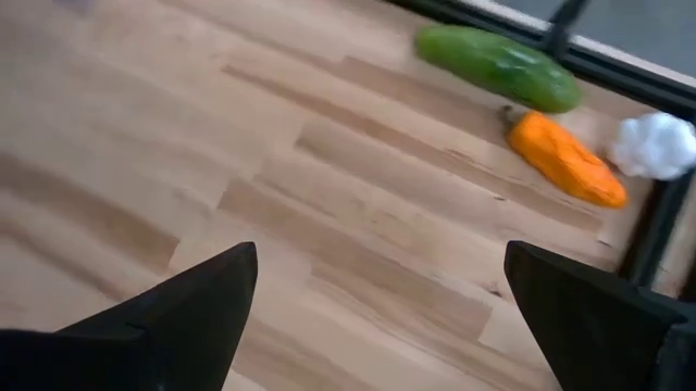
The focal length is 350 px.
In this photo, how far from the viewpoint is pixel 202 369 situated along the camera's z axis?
2.97 inches

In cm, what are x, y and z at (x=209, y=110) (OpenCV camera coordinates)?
(-15.6, -9.2, 37.8)

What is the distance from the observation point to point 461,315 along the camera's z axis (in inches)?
13.01

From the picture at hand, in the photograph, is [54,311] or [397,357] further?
[54,311]

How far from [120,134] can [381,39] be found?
0.301 metres

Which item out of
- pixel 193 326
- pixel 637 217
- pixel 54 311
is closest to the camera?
pixel 193 326

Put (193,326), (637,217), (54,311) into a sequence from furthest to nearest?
1. (54,311)
2. (637,217)
3. (193,326)

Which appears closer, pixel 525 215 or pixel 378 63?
pixel 525 215

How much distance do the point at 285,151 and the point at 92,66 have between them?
249 millimetres

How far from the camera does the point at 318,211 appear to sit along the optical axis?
1.163ft

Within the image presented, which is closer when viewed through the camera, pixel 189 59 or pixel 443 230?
pixel 443 230

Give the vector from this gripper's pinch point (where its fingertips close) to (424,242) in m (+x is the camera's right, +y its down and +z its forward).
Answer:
(0.057, 0.027, 0.233)

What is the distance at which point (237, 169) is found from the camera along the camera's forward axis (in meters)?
0.367

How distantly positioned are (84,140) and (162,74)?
4.44 inches

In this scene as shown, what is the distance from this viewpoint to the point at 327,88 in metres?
0.369

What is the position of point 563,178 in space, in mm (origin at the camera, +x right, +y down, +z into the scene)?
(190, -16, 319)

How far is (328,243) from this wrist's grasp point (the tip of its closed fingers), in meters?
0.245

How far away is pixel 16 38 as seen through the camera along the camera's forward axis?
0.408m

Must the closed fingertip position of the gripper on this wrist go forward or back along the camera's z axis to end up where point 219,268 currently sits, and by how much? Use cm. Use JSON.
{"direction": "back", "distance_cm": 2.5}

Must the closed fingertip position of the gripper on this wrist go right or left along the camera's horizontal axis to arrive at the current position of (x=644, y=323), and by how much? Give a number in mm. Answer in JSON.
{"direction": "right", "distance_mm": 41}

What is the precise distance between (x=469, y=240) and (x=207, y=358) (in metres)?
0.298

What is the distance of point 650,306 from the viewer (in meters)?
0.065

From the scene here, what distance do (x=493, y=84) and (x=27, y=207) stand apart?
0.504 metres

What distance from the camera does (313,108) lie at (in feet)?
1.208

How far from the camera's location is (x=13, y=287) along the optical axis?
370 millimetres

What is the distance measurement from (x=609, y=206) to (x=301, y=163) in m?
0.292

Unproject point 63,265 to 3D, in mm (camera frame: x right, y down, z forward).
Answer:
(-308, 73, 369)
